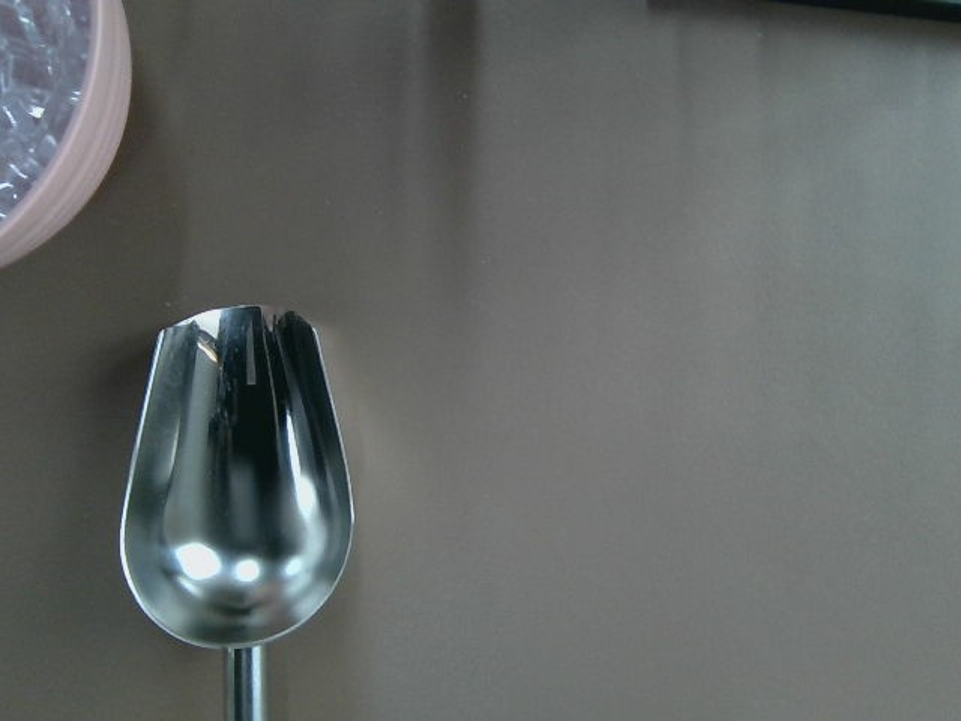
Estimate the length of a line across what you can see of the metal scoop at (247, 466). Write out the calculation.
Real size: about 14.7 cm
Opposite edges: (214, 647), (276, 311)
Size in pixels = sqrt((276 - 214)^2 + (647 - 311)^2) = 342 px
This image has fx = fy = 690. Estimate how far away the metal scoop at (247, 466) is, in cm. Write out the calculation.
Distance from the camera = focal length * real size / size in pixels = 690 * 14.7 / 342 = 29.7 cm
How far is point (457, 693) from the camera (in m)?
0.342
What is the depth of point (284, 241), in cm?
33.2
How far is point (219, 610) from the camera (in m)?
0.300
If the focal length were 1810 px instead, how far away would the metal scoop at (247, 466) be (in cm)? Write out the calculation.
Distance from the camera = focal length * real size / size in pixels = 1810 * 14.7 / 342 = 77.8 cm
